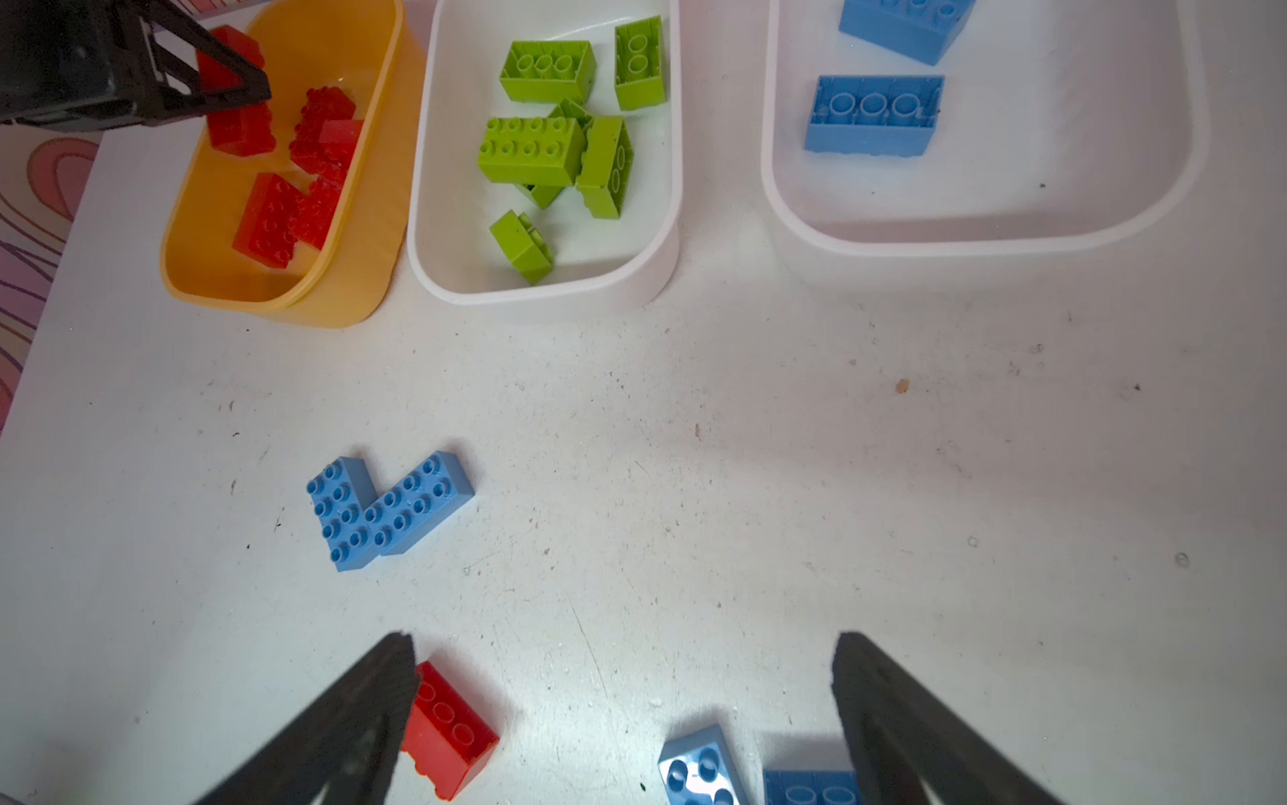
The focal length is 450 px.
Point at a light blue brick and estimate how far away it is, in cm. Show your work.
Location: (436, 490)
Endpoints: (400, 481), (436, 526)
Size in the image = √((436 - 400)² + (526 - 481)²) = 58 px
Physical size ≈ 3.4 cm
Distance = focal length × physical size / size in the image = 450 × 3.4 / 58 = 26.4 cm
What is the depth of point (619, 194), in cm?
29.7
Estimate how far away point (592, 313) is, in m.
0.276
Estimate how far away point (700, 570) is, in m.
0.248
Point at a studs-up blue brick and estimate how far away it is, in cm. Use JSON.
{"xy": [873, 113], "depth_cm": 25.8}
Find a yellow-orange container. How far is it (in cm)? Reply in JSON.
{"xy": [328, 43], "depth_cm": 38.1}
